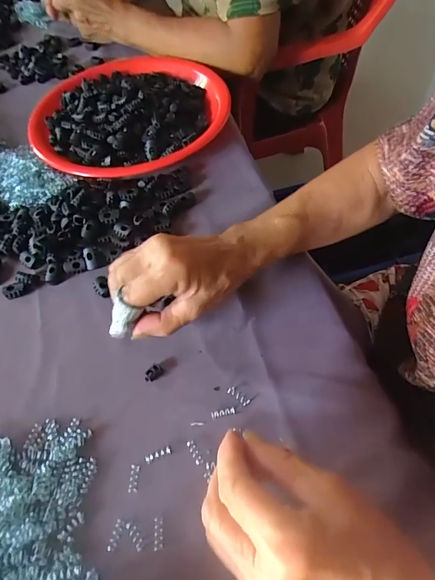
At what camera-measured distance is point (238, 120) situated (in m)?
0.662

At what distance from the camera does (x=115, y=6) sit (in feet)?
1.823

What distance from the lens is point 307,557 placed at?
0.523ft

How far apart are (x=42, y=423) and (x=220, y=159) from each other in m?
0.335

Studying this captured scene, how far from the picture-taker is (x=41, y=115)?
0.490 metres

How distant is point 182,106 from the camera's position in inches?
19.19

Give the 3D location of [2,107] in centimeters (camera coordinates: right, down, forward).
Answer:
(-32.0, -27.2, 55.7)

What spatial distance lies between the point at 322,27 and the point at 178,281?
58.1 centimetres

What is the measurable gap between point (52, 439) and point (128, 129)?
350 millimetres

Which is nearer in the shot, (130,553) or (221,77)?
(130,553)

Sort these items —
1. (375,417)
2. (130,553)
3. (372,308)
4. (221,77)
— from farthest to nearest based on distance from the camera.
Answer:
(221,77) → (372,308) → (375,417) → (130,553)

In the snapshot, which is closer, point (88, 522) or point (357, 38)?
point (88, 522)

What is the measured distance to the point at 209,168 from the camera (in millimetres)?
446

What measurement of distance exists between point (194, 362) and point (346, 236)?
185 mm

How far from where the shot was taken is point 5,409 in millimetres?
305

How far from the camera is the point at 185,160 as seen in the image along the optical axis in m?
0.441

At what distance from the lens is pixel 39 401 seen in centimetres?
30.6

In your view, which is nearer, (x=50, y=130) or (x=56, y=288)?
(x=56, y=288)

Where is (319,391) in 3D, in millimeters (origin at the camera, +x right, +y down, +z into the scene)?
(80, 79, 292)

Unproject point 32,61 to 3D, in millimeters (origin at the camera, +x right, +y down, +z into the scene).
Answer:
(-291, -361, 590)

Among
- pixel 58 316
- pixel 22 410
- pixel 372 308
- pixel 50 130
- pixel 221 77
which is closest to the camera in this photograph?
pixel 22 410

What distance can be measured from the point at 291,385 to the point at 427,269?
146 millimetres

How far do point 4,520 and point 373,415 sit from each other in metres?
0.265
